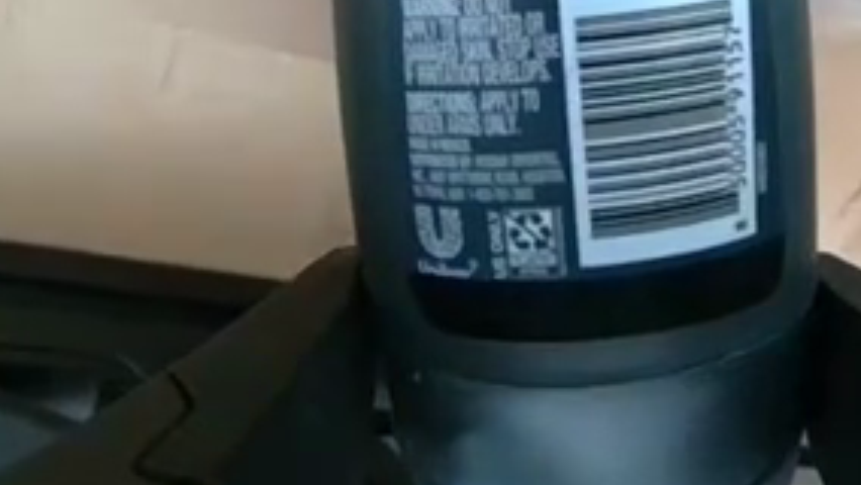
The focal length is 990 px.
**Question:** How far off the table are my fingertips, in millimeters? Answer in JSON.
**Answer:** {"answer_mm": 52}

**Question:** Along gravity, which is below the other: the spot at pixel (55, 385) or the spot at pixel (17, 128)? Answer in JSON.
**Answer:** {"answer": "spot at pixel (17, 128)"}

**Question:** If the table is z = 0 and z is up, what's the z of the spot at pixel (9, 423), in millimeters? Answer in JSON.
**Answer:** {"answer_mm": 29}

